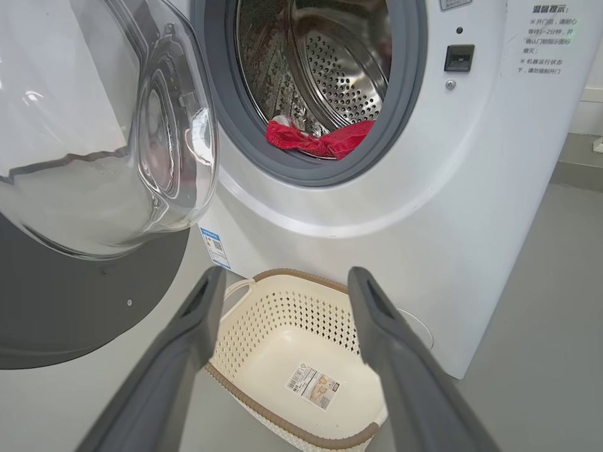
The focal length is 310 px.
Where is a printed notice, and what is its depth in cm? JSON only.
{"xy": [311, 385], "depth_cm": 55.6}
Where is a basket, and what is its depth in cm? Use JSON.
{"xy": [286, 365], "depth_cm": 59.6}
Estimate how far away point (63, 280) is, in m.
0.277
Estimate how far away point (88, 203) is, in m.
0.265
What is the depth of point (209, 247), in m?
0.793
